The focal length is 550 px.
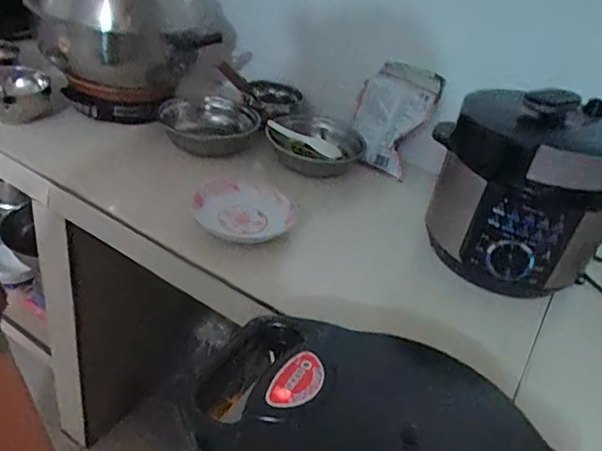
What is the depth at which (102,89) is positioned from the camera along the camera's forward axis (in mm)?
1070

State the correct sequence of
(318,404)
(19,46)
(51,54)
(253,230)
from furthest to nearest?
(19,46)
(51,54)
(253,230)
(318,404)

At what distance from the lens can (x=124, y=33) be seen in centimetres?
102.8

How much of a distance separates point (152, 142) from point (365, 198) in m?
0.427

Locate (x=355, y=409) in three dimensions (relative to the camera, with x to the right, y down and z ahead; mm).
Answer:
(52, 176, 526)

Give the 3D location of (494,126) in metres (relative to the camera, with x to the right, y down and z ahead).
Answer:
(0.271, -0.139, 0.769)

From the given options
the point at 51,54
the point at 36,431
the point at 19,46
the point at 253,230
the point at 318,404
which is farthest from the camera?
the point at 19,46

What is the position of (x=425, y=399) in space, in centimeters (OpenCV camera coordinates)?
(12.2, 17.1, 53.9)

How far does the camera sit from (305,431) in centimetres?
50.0

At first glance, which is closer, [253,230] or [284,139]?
[253,230]

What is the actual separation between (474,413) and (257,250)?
42.8cm

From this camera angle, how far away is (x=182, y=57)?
1.061 meters

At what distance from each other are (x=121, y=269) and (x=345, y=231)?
44.4 cm

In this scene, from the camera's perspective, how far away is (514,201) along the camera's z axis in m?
0.746

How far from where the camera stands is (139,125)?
3.548ft

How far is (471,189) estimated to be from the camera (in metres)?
0.782

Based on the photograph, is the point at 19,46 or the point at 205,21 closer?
the point at 205,21

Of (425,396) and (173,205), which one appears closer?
(425,396)

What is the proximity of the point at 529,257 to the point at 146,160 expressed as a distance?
2.291 ft

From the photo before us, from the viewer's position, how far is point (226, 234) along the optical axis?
892 mm

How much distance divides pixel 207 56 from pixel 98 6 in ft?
0.725

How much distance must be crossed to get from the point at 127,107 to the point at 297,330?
0.679 m

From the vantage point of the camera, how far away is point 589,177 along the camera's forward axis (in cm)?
77.2
